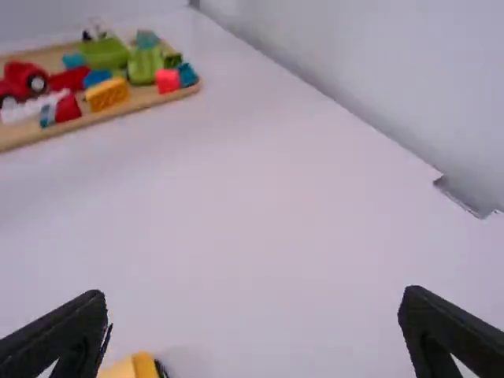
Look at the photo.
Vertical direction in the photo, the pale yellow block near (123,366) to the yellow studded block near (111,92): up.
The depth of the pale yellow block near (123,366) relative to the yellow studded block near (111,92), from the camera's perspective: closer.
Best lateral move for the gripper to line up with the yellow studded block near (111,92): left.
